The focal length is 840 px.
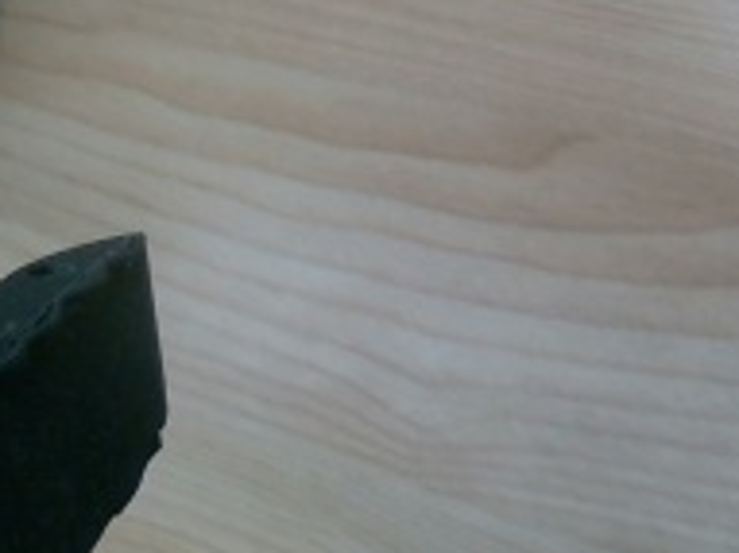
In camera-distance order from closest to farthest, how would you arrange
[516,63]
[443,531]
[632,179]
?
1. [443,531]
2. [632,179]
3. [516,63]

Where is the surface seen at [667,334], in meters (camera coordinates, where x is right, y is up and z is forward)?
(0.059, -0.012, 0.161)

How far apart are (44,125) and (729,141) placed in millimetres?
167

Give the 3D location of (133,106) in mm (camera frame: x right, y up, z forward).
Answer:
(-58, 43, 219)

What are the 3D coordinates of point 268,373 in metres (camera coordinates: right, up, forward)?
(-0.019, -0.019, 0.176)

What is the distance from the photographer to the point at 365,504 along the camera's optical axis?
159 millimetres

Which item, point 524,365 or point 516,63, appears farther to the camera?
point 516,63

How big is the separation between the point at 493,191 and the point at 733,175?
0.053m

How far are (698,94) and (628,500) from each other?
9.5 centimetres

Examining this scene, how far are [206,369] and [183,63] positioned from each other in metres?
0.087

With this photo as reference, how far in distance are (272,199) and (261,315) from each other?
29 mm

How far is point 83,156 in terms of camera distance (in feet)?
0.703

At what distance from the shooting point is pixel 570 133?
0.188 meters

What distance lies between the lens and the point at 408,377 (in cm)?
16.9

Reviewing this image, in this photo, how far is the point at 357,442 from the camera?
16.5cm

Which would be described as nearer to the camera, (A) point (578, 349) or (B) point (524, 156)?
(A) point (578, 349)

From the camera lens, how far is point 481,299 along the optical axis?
17.3cm

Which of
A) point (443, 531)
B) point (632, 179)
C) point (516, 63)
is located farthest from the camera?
point (516, 63)

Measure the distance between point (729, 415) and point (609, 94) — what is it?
80 millimetres

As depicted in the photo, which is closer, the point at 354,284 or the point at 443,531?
the point at 443,531

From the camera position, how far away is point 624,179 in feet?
0.587

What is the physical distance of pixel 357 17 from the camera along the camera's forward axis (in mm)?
219

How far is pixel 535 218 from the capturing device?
179 millimetres
